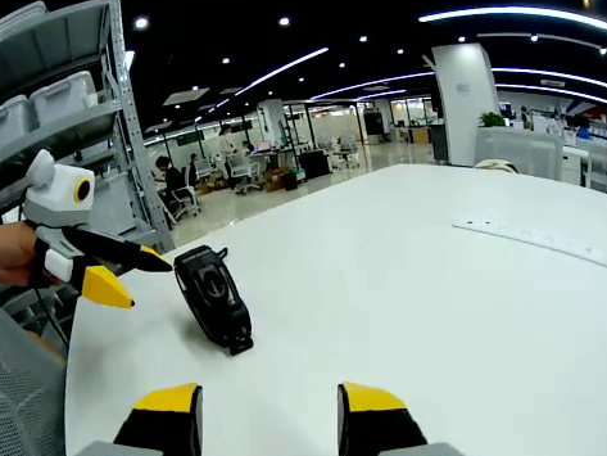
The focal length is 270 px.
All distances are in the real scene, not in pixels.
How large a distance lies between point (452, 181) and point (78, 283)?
32.69 inches

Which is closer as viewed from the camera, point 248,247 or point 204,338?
point 204,338

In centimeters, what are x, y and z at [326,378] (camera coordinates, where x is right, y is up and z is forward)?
(2.0, -11.2, 18.2)

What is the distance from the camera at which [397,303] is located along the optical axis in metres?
0.25

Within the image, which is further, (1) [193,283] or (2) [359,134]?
(2) [359,134]

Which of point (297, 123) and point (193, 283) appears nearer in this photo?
point (193, 283)

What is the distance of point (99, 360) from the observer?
0.714ft

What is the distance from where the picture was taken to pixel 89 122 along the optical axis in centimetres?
75.2

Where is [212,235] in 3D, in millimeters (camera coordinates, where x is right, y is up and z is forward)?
(-203, -15, 582)

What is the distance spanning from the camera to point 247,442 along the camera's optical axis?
0.13 meters

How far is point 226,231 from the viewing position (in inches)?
23.13

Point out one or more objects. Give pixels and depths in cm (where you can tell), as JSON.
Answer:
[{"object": "tape measure", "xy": [213, 297], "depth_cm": 22.1}, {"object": "shelving rack", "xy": [46, 41]}]

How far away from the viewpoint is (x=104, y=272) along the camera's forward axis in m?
0.17

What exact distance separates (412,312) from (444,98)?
5.49 metres

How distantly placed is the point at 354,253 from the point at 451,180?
521mm

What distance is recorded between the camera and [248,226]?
0.59 meters

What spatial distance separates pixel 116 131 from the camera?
1159 mm

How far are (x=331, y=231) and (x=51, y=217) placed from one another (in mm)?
412
